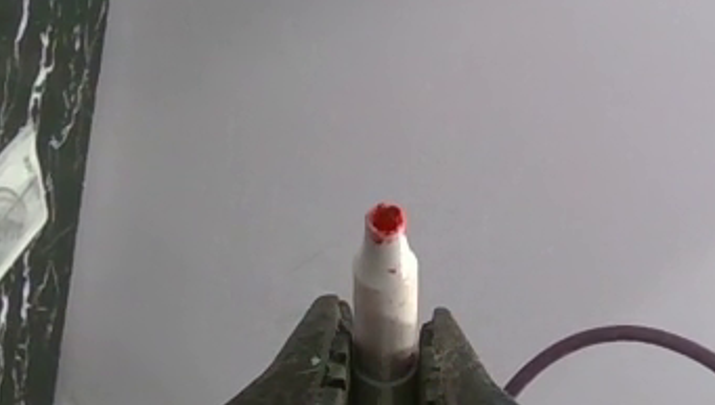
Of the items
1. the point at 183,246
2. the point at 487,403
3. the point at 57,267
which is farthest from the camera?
the point at 183,246

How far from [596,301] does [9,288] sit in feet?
1.524

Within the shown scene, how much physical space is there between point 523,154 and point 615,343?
17.7 cm

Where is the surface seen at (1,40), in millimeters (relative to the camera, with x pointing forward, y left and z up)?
(600, 231, 105)

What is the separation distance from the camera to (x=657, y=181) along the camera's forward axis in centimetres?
75.4

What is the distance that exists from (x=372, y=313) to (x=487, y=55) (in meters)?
0.683

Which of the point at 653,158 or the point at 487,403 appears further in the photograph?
the point at 653,158

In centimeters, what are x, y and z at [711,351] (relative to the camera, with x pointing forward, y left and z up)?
(74.6, -29.9, -12.5)

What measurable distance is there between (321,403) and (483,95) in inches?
27.34

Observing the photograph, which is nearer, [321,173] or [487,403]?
[487,403]

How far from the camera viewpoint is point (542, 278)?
76.6 cm

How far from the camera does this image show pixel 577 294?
2.502ft

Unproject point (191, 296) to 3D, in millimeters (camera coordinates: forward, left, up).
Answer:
(797, 143, -82)

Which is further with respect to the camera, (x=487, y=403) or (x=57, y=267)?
(x=57, y=267)

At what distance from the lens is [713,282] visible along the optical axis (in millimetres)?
746

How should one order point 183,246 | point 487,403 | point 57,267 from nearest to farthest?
point 487,403 → point 57,267 → point 183,246

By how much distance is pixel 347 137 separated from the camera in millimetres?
784

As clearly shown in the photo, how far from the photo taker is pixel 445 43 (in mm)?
777

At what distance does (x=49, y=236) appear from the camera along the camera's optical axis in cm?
71.6

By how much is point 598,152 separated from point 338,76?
231 mm

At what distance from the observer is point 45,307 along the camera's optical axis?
729 mm

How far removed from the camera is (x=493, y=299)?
0.771 metres

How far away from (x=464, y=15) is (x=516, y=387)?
0.320 metres
